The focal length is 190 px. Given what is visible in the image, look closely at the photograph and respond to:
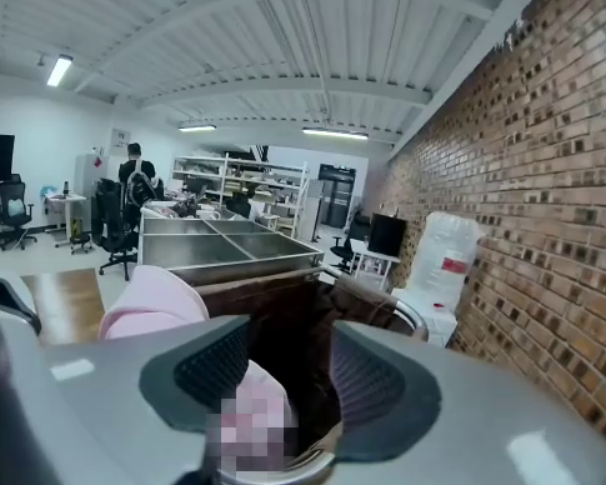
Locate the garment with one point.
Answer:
(150, 299)

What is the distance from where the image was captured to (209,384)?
0.063m

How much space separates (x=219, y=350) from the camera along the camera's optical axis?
6.8cm

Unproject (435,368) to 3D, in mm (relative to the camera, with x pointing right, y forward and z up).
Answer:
(44, 51, -43)

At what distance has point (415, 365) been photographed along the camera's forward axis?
0.055 metres

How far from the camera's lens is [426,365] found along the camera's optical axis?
5.3 cm

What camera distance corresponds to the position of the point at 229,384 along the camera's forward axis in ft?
0.251

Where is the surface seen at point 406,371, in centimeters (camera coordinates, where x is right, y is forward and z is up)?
(3.5, 5.5, -4.4)

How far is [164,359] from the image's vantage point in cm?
4.7

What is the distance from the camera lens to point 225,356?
0.072m

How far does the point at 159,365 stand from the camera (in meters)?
0.044
